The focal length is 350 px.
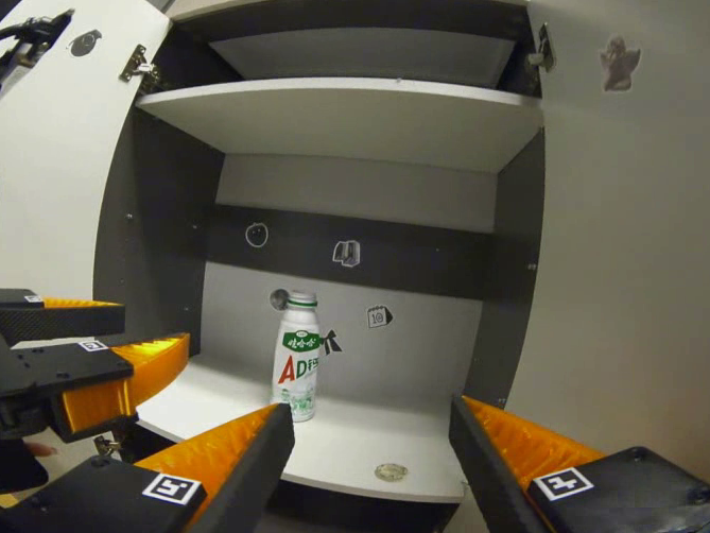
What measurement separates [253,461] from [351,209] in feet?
1.51

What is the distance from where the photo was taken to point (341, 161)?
525 mm

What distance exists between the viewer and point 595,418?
0.396 ft

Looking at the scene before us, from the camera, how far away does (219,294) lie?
559 mm

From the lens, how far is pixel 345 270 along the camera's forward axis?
519mm

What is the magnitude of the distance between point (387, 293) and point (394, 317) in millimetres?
44

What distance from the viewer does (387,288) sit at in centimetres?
50.9

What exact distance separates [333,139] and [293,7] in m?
0.23

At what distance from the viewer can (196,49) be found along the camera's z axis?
0.39 metres

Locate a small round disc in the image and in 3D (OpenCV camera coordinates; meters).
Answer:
(391, 471), at (0.037, 0.256, 0.308)

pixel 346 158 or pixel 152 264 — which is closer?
pixel 152 264

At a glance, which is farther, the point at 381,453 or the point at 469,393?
the point at 469,393

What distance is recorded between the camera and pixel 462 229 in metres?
0.49

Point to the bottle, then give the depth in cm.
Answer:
[297,356], 39.3 cm

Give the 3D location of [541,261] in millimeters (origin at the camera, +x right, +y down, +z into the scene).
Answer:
(145, -3, 236)

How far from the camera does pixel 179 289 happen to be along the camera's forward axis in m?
0.51

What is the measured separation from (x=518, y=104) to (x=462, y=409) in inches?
11.73

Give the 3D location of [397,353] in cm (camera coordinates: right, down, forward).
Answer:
(6.5, 15.3, 50.9)

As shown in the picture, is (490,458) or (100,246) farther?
(100,246)
